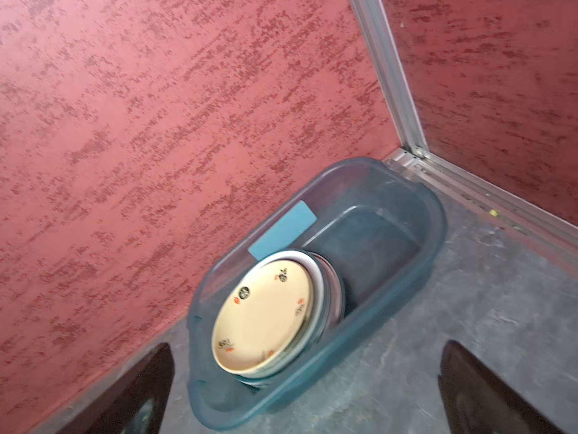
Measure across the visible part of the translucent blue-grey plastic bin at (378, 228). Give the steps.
True size ≈ 36.0 cm
Edges: (188, 389), (423, 185)
Apparent size = √((423 - 188)² + (389 - 185)²) = 311 px
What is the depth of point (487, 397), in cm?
6.8
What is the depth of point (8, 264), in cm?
44.3
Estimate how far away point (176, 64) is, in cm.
39.5
